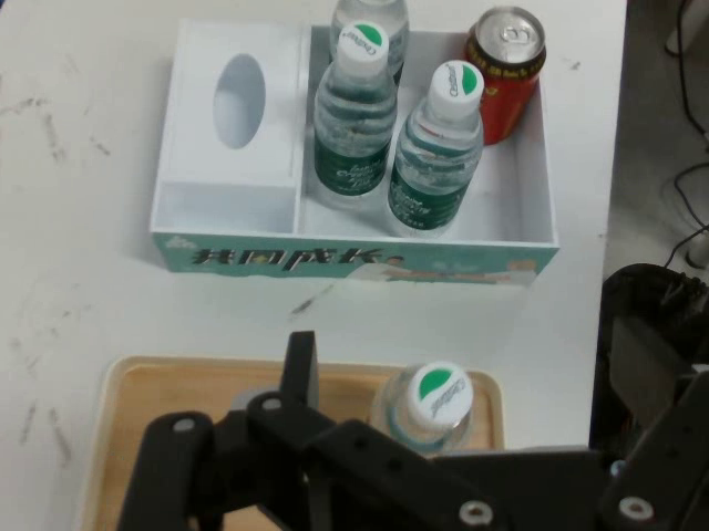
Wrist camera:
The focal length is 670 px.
What distance is the tray at pixel x=145, y=410 from the camera at? A rough figure will do.
around 50 cm
What's the camera's distance to the surface at x=383, y=197? A rough figure will do.
around 58 cm
Give me the depth of the surface at x=111, y=404. A rough figure will do.
around 50 cm
Could you check which is nearer to the camera, the surface at x=460, y=167 or the surface at x=255, y=266?
the surface at x=460, y=167
Distance from the tray at pixel x=145, y=410 to the surface at x=460, y=167? A rough figure will do.
around 29 cm
What distance is the surface at x=403, y=70 from the camera at? A rough figure will do.
around 60 cm
how far away is the surface at x=579, y=113 from the camera in this shot
A rough figure will do.
around 64 cm
